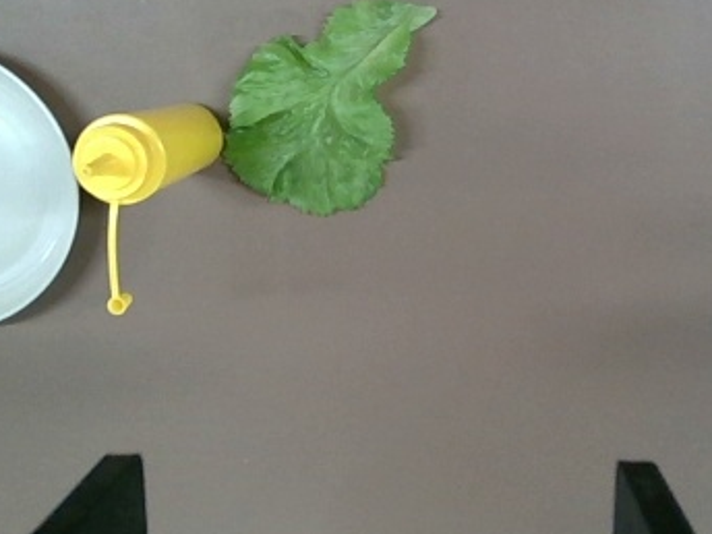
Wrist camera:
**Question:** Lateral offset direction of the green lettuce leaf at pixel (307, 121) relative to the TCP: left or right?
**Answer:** left

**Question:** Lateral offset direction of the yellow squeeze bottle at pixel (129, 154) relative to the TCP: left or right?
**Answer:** left

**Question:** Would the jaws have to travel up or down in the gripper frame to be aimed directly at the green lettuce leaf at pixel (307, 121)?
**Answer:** up

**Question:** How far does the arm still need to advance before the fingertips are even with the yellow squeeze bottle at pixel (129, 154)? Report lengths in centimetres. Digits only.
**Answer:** 24.8

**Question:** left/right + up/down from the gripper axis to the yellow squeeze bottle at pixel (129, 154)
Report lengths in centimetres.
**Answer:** 14.3 left, then 4.8 up

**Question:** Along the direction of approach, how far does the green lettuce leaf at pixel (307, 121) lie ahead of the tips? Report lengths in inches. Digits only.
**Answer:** 15.0

